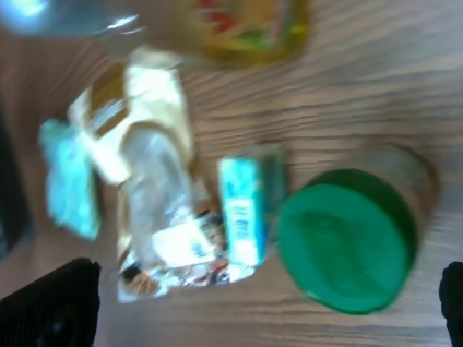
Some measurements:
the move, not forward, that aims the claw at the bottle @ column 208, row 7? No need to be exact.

Left: 3 cm, then up: 6 cm

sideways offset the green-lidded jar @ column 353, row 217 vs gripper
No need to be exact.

Right: 3 cm

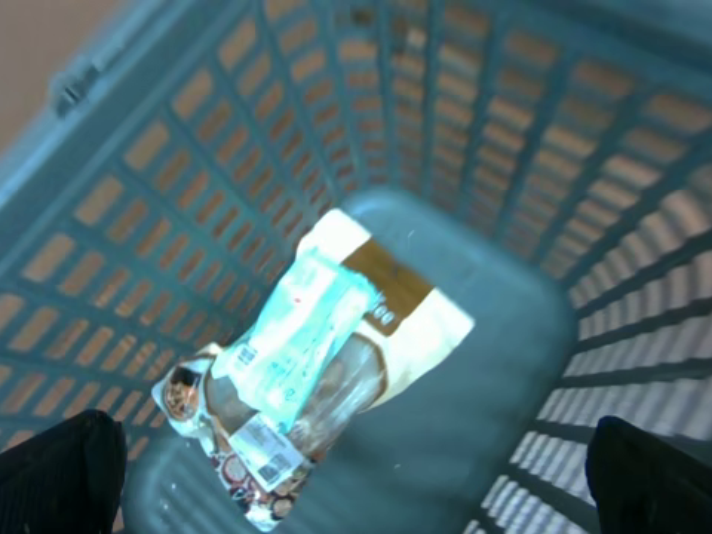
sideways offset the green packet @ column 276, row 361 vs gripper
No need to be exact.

Left: 5 cm

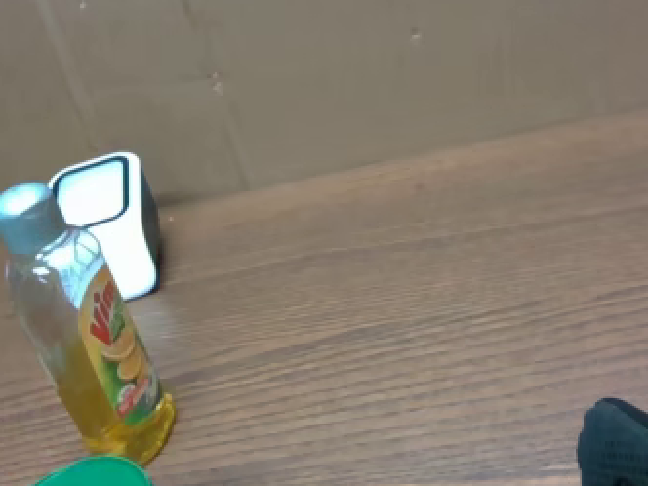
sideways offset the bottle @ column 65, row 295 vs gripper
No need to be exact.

Left: 11 cm

